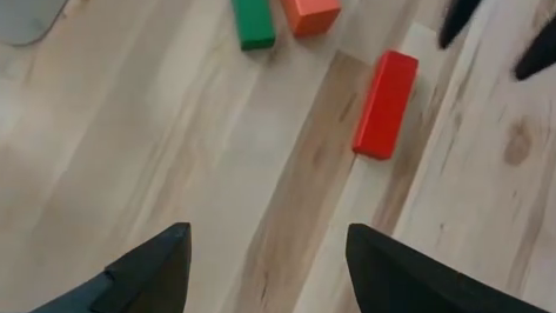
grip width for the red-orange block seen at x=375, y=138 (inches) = 1.1
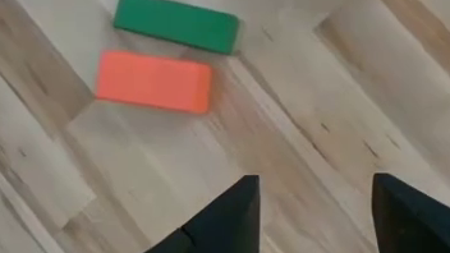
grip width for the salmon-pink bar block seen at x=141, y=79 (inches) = 1.1
